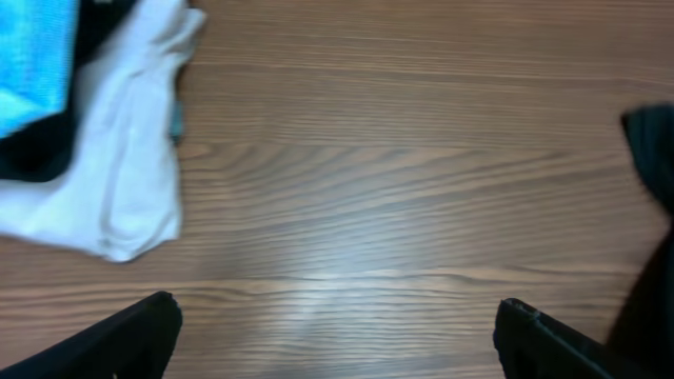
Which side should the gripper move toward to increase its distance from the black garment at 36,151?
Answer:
right
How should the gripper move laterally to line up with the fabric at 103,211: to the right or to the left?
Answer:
left
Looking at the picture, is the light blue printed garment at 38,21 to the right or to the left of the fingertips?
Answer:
left
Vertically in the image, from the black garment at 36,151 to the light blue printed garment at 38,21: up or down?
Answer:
up
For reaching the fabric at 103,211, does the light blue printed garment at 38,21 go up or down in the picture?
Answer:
down
